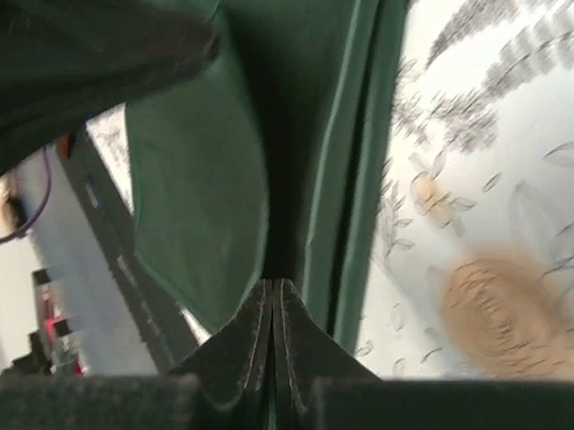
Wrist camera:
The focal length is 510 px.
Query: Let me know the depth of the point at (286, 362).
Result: About 85 millimetres.
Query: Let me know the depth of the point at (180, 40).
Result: About 168 millimetres.
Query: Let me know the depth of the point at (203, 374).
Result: About 79 millimetres.
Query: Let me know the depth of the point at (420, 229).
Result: About 175 millimetres.
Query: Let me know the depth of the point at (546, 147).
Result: About 133 millimetres.
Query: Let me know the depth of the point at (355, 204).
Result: About 186 millimetres.
